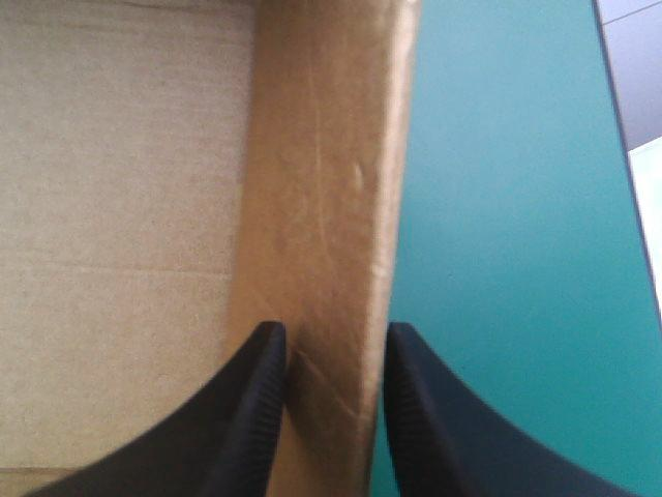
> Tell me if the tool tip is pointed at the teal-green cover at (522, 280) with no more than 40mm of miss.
No
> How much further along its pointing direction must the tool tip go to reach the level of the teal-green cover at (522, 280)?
7.4cm
